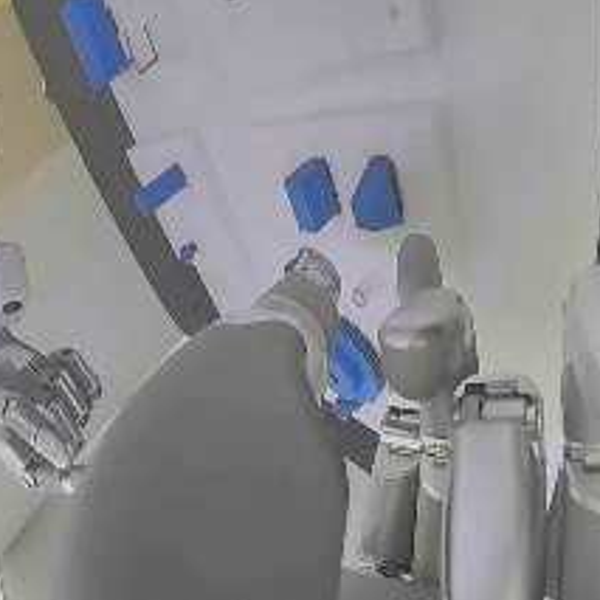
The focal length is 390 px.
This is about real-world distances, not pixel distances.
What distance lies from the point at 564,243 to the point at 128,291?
1834 mm

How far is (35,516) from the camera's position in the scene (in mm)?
1459

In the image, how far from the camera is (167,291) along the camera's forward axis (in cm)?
66.2

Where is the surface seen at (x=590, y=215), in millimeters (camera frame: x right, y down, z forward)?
(89, -24, 98)

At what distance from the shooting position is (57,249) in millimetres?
1702

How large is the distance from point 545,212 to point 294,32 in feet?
0.35

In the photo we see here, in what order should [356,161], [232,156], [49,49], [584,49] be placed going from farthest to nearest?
1. [49,49]
2. [232,156]
3. [356,161]
4. [584,49]

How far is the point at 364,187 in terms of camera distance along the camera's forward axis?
136 millimetres

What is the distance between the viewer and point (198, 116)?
23.9 centimetres

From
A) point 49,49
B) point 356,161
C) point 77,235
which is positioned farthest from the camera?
point 77,235

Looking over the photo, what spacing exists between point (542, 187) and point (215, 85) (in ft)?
0.57

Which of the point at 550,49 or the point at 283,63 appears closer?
the point at 550,49

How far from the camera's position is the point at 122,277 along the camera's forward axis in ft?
5.65

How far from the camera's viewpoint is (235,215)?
0.27m

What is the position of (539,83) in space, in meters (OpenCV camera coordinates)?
(0.066, -0.052, 0.091)

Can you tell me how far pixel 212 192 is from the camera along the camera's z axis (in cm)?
26.6

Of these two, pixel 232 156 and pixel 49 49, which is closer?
pixel 232 156

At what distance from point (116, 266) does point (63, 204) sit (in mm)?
411

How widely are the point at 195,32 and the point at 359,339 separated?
0.17m

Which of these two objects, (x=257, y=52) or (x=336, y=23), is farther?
(x=257, y=52)

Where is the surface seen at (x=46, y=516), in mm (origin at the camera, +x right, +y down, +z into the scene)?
(-1183, 745, 1439)

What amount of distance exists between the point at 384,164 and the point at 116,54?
9.31 inches

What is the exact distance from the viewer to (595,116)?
3.32 inches
